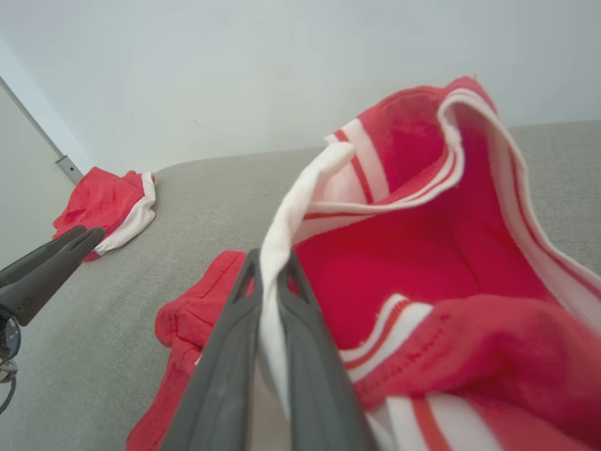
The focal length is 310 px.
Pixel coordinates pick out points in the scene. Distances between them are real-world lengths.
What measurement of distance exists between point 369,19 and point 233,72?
0.892 ft

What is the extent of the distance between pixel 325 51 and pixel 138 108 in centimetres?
52.5

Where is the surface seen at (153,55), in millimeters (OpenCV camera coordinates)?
(-315, -365, 627)

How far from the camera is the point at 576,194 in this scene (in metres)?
0.228

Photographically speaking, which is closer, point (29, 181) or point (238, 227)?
point (238, 227)

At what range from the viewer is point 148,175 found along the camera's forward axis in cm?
50.0

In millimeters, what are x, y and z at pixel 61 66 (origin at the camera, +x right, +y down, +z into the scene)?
(-645, -429, 761)

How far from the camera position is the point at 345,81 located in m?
0.514

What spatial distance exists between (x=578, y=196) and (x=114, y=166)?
1.121 metres

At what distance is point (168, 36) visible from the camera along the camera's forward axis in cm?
58.5

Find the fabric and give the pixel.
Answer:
(444, 250)

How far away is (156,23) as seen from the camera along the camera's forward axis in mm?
576

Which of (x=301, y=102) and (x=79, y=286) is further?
(x=301, y=102)

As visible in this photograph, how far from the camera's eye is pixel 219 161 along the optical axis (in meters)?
0.507

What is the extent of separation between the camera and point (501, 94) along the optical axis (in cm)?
44.2

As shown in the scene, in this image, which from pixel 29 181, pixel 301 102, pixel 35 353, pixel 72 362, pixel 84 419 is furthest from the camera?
pixel 29 181

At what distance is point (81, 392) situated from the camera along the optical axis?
0.236 meters

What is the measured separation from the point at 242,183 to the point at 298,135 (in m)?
0.264
